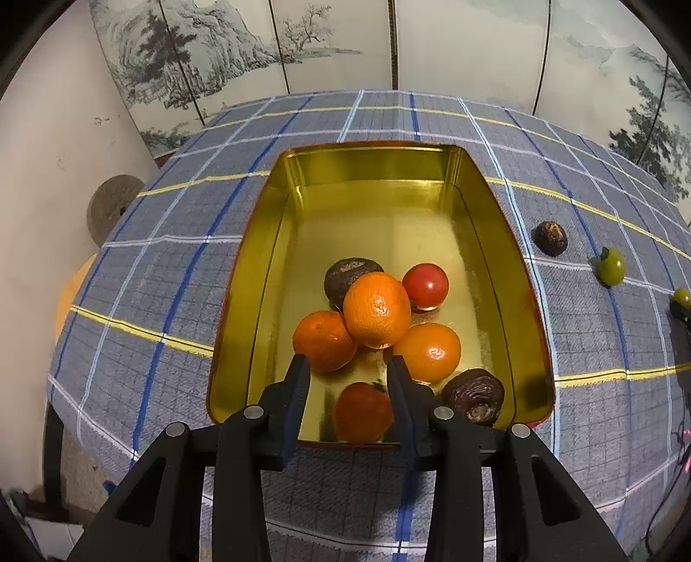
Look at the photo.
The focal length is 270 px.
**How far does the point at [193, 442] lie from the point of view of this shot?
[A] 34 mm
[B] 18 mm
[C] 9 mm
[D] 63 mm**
[D] 63 mm

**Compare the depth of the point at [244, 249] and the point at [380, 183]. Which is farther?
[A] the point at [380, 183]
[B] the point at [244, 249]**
[A] the point at [380, 183]

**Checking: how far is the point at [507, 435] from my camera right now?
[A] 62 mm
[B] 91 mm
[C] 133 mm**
[A] 62 mm

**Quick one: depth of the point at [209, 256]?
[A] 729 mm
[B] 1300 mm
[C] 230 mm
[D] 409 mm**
[C] 230 mm

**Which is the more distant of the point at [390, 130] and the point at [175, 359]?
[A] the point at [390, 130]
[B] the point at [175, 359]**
[A] the point at [390, 130]

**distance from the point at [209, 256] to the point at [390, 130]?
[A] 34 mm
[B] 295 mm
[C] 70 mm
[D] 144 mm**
[B] 295 mm

